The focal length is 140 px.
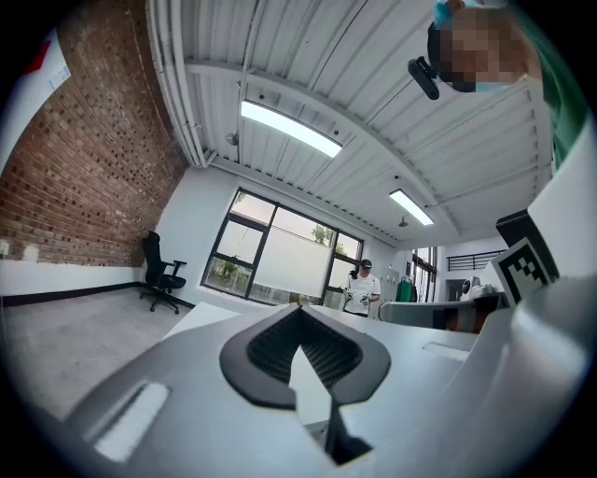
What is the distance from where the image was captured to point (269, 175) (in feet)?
9.065

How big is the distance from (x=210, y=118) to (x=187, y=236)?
2036 millimetres

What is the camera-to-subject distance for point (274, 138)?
1.855 m

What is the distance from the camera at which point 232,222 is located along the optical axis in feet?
9.011

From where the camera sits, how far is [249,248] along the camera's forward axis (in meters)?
2.788

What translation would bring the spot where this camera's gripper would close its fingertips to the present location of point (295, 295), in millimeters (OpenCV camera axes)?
(-53, 1246, 2820)

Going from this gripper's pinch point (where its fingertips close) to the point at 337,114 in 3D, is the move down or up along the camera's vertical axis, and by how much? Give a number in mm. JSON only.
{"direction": "up", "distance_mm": 1283}

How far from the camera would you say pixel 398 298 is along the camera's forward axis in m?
3.387

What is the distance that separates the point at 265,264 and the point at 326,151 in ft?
7.577

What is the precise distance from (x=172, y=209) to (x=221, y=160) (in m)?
1.378

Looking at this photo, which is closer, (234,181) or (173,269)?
(173,269)

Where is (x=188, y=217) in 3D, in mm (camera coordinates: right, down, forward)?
(-2008, -355, 2212)

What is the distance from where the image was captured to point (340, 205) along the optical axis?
3.151 meters

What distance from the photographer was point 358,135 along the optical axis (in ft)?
4.193

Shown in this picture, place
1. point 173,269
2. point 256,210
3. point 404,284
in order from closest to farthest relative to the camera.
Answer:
point 173,269 → point 256,210 → point 404,284

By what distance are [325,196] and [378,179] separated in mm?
1191

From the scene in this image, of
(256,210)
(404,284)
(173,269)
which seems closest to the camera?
(173,269)

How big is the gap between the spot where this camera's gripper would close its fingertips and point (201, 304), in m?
0.984

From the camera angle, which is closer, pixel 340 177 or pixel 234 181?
pixel 340 177

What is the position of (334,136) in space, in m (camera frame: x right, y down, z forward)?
(0.487, -1.306, 1.585)

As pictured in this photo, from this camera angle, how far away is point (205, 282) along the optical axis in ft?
7.761

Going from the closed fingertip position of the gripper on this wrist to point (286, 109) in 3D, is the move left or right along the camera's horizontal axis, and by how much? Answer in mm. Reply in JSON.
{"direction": "left", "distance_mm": 135}

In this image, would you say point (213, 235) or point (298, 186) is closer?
point (213, 235)

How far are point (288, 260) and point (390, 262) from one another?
3.112 m

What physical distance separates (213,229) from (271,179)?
152.1cm

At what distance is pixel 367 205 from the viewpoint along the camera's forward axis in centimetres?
283.3

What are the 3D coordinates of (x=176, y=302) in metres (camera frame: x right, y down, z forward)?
(-2.086, 1.143, 1.852)
